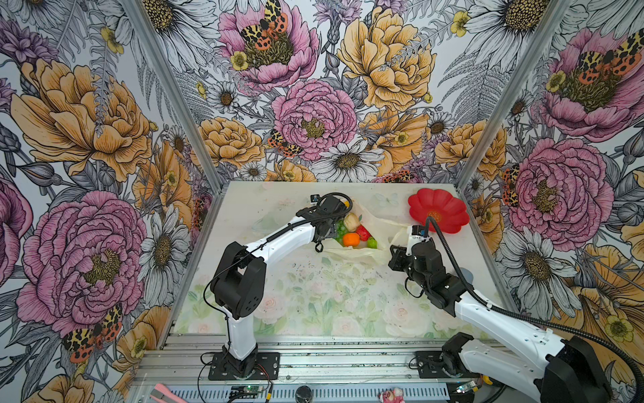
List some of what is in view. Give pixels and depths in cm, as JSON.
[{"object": "red flower-shaped plate", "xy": [448, 212], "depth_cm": 113.7}]
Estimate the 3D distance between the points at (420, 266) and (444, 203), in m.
0.615
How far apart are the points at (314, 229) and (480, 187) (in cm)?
88.2
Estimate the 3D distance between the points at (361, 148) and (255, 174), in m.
0.518
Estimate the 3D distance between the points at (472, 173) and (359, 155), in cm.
53.8
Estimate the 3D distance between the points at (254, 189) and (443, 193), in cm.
89.0
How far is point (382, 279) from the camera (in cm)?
93.5
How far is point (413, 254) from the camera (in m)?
0.641
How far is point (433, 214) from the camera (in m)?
1.126
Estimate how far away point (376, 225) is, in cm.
92.9
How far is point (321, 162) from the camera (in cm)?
117.5
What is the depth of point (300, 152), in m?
1.134
